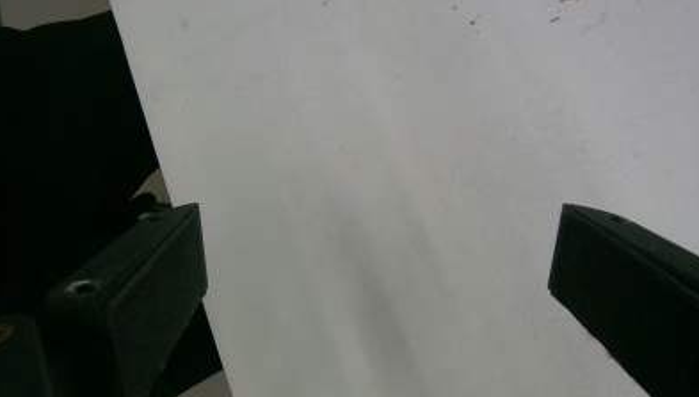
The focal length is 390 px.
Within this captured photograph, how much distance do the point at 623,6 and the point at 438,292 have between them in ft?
0.576

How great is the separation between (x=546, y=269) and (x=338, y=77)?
0.466 ft

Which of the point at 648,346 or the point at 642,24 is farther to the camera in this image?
the point at 642,24

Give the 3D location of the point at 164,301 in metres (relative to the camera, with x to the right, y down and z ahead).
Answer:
(-0.036, 0.020, 0.075)

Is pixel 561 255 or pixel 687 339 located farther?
pixel 561 255

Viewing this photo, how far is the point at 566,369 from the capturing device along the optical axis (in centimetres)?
17.0

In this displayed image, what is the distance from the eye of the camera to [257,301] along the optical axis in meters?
0.192

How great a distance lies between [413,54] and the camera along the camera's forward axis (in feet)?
0.686

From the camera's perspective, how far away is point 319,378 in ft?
0.595

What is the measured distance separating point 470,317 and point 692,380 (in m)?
0.116

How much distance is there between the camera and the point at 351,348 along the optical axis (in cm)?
18.2

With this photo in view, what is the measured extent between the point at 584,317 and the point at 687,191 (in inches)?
5.44

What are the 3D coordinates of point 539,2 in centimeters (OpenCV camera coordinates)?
(10.1, -10.4, 20.7)

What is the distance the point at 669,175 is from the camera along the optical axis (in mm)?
182

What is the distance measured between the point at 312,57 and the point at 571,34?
137mm

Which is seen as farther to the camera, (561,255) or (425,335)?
(425,335)

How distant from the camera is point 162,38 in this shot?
0.231 metres

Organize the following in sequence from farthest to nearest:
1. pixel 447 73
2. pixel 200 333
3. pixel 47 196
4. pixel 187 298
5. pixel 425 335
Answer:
pixel 47 196 → pixel 200 333 → pixel 447 73 → pixel 425 335 → pixel 187 298

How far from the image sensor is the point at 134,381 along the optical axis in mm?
63

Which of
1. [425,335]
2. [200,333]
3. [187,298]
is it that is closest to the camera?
[187,298]

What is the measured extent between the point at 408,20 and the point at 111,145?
32.5 centimetres

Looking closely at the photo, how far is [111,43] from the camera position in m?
0.377

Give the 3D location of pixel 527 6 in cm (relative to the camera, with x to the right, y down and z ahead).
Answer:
(9.5, -10.3, 20.7)
